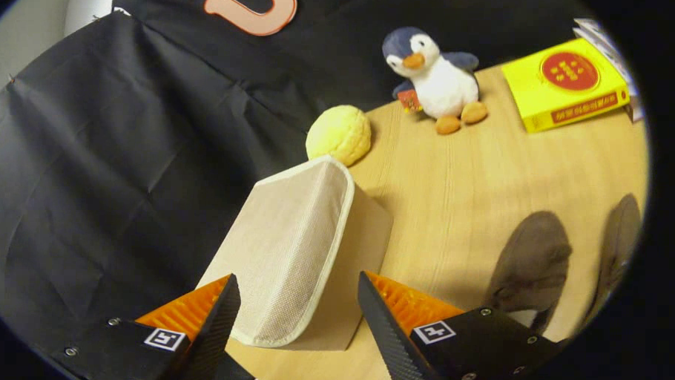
1. How far back from the lens is the box seen at 296,250?
22.3 cm
2. How far off is pixel 274,225 from whoever took this picture?
28.1 cm
3. Depth-wise, pixel 450,94 or pixel 233,187: which comes first?
pixel 450,94
4. From this vantage point, how far off is pixel 228,221?
82.8 cm
